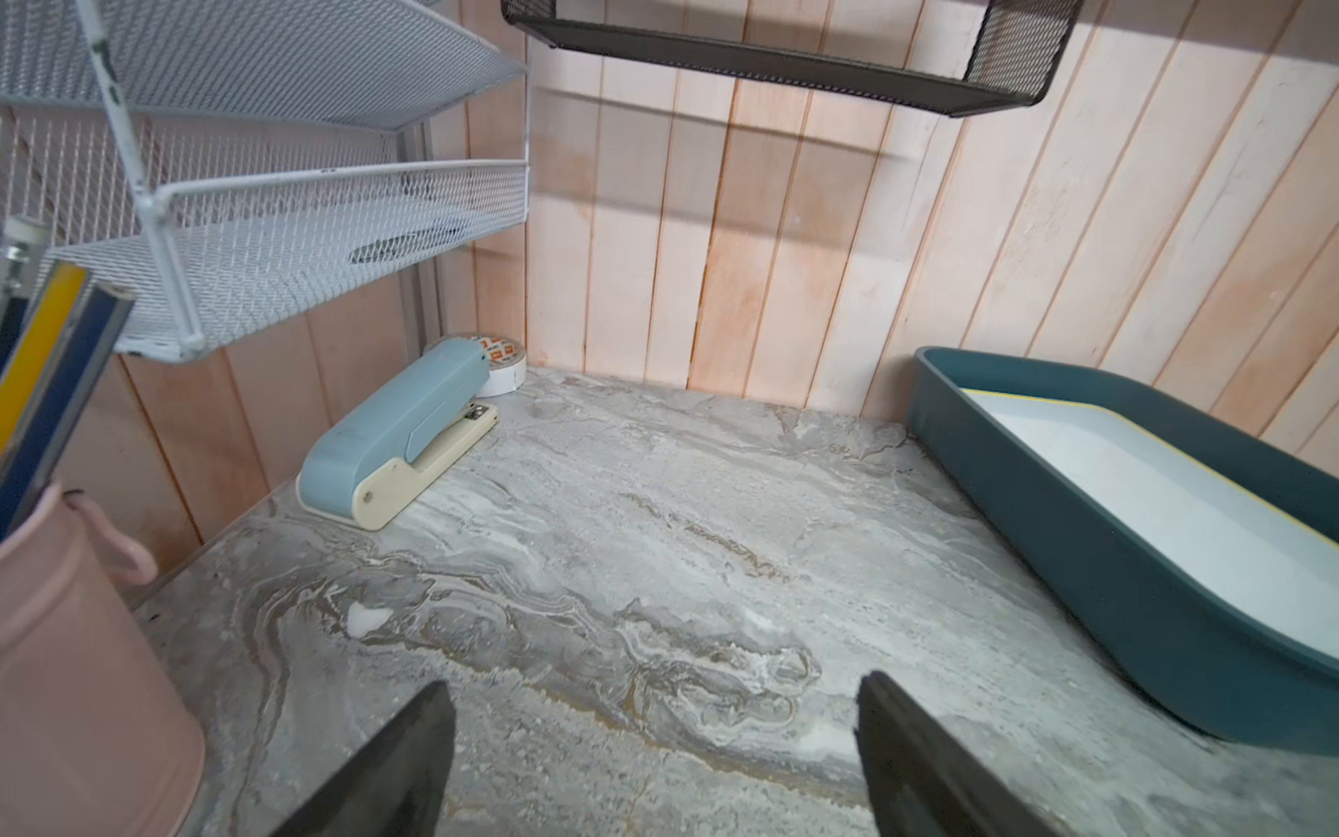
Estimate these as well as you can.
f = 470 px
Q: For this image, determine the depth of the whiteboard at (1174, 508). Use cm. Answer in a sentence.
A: The whiteboard at (1174, 508) is at a depth of 36.3 centimeters.
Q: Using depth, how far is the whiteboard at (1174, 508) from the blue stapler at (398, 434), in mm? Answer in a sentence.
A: The real-world distance between the whiteboard at (1174, 508) and the blue stapler at (398, 434) is approximately 566 millimeters.
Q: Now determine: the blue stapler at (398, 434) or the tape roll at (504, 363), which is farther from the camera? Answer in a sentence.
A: Of the blue stapler at (398, 434) and the tape roll at (504, 363), the one with the larger depth is the tape roll.
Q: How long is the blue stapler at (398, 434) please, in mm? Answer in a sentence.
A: The object referred to as the blue stapler at (398, 434) is roughly 149 millimeters long.
